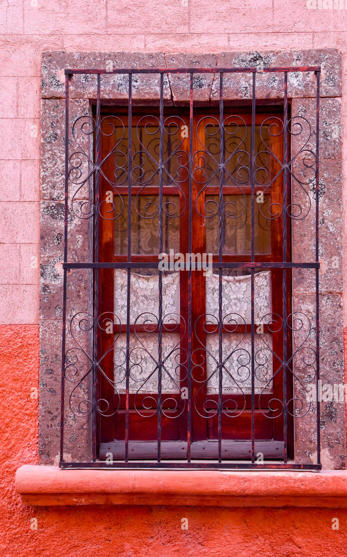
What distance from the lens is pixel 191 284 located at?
2803 millimetres

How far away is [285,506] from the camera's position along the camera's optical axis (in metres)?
2.69

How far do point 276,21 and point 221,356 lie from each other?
75.7 inches

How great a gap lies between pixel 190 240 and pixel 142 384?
85 centimetres

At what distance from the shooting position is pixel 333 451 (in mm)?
2753

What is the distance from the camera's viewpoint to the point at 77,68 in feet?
9.61

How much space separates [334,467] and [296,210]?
4.71 feet

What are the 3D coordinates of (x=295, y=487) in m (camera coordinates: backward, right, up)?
(-2.59, 0.63, -1.08)

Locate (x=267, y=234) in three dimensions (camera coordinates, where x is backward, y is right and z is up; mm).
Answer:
(-2988, 555, 258)

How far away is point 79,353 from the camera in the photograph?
2847 mm

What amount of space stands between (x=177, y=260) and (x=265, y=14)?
4.89 ft

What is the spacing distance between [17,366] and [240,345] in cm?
127

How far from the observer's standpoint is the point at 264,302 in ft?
9.71

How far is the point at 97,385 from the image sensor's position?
2881 millimetres

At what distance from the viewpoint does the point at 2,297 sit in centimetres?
292

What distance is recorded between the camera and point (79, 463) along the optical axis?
271 cm

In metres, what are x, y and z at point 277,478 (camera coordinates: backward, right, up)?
(-2.60, 0.54, -1.03)

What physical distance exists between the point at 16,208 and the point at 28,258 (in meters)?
0.30
